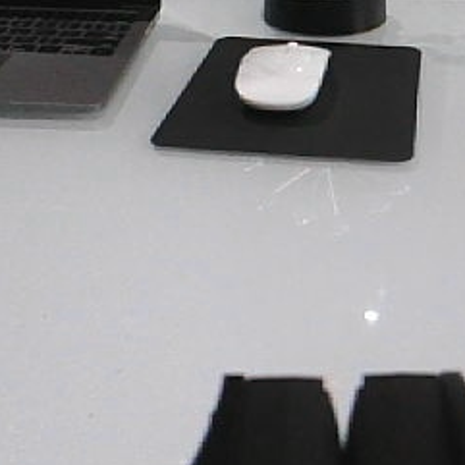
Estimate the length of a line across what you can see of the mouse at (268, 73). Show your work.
Physical size ≈ 5.7 cm
Edge pixels: (240, 67), (319, 84)
Apparent size = √((319 − 240)² + (84 − 67)²) = 81 px
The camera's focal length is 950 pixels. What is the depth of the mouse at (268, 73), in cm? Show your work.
Depth = focal length × physical size / apparent size = 950 × 5.7 / 81 = 66.9 cm
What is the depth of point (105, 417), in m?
0.37
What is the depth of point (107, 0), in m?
0.80
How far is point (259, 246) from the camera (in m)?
0.49
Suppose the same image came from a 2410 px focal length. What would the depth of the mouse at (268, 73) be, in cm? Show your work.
Depth = focal length × physical size / apparent size = 2410 × 5.7 / 81 = 169.6 cm
